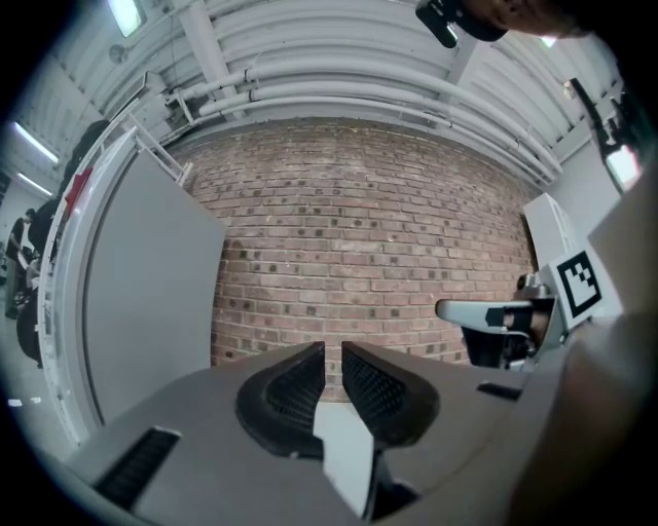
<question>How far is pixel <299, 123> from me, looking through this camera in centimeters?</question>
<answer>around 94.4 centimetres</answer>
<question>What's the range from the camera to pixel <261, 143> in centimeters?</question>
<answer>around 88.8 centimetres</answer>
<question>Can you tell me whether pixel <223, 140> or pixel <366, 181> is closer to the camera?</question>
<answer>pixel <366, 181></answer>
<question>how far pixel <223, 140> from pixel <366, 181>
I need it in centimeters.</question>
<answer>around 122.9 centimetres</answer>
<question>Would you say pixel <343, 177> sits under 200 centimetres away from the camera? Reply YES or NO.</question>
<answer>YES</answer>
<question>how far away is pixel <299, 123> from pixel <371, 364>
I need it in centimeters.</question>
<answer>around 144.6 centimetres</answer>
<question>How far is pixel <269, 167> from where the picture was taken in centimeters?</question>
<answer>around 82.1 centimetres</answer>
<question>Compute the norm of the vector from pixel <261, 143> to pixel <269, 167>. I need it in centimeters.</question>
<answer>around 30.8 centimetres</answer>
